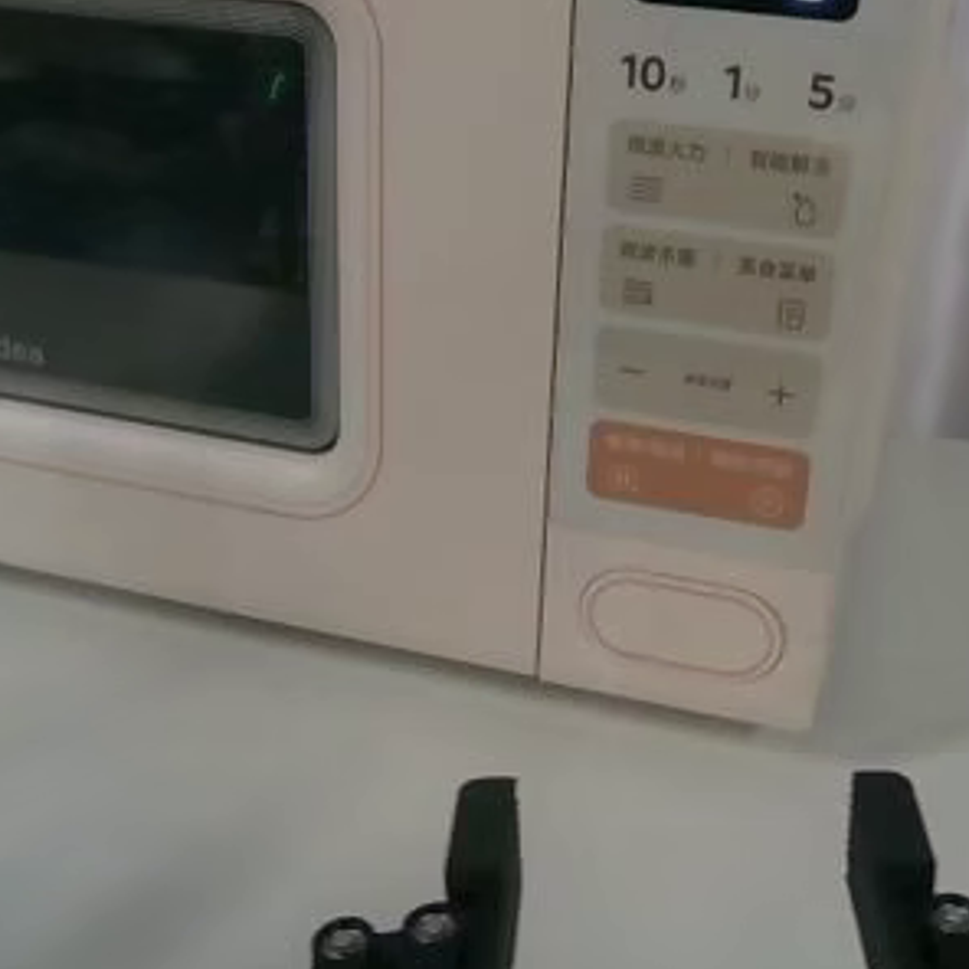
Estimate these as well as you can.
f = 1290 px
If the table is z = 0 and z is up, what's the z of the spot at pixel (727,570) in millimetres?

61 millimeters.

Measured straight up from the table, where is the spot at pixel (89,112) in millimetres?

161 millimeters.

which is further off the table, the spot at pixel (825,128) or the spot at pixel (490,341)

The spot at pixel (825,128).

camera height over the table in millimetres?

243 millimeters.

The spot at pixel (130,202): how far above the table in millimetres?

137 millimeters.

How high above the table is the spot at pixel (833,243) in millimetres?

155 millimeters.

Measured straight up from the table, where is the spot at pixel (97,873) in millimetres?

0 millimeters.

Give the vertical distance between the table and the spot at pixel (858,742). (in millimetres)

0 millimeters.

